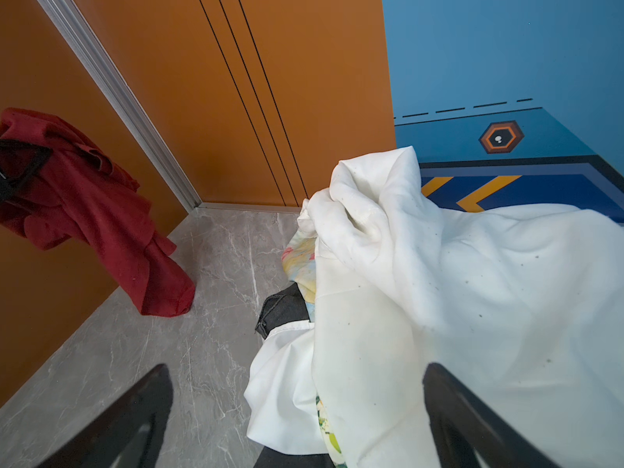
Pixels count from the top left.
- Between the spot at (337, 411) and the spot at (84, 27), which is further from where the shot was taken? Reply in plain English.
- The spot at (84, 27) is deeper.
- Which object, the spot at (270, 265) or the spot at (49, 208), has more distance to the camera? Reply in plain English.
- The spot at (270, 265) lies farther out.
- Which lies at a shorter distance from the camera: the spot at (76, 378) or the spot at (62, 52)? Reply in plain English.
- Should be the spot at (76, 378).
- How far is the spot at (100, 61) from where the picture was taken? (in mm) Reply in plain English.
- I'd say 558 mm.
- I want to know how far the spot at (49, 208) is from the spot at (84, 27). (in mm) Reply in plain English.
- Roughly 442 mm in a straight line.
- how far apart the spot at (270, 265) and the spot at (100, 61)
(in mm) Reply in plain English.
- That's roughly 584 mm.
